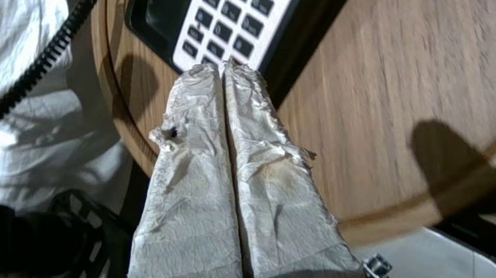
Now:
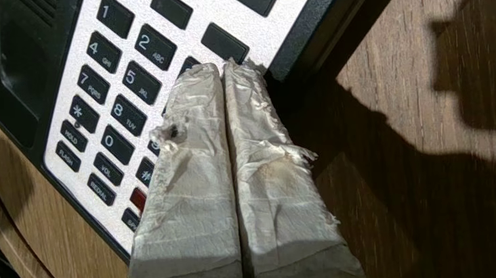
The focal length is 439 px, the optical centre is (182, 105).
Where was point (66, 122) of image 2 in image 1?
[191, 27]
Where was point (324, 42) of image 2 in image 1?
out of view
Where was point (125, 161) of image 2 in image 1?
[227, 42]
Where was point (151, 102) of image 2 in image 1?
[244, 1]
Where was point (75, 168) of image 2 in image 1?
[194, 55]
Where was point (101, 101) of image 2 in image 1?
[215, 6]
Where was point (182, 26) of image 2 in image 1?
out of view
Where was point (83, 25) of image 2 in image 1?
out of view
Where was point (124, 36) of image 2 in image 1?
out of view
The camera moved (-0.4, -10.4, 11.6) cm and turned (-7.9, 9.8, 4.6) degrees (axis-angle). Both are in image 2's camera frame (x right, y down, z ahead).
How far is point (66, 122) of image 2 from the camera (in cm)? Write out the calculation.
Same point in image 1: (191, 27)
Lens distortion: small
Corrected for the turn = (191, 27) rotated by (7.9, -9.8, -4.6) degrees = (105, -36)
Disparity in y = -36 - 122 = -158 px
Pixels from centre = -36 - 105 = -141 px
Depth = (focal length * move down - pixels from centre * move ahead) / disparity = (439 * (-10.4) - (-141) * 11.6) / (-158) = (-4565.6 - (-1635.6)) / (-158) = -2930 / (-158) = 18.5 cm
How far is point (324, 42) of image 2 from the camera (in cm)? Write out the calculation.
Same point in image 1: out of view, so can't triangulate
Depth: about 12.0 cm
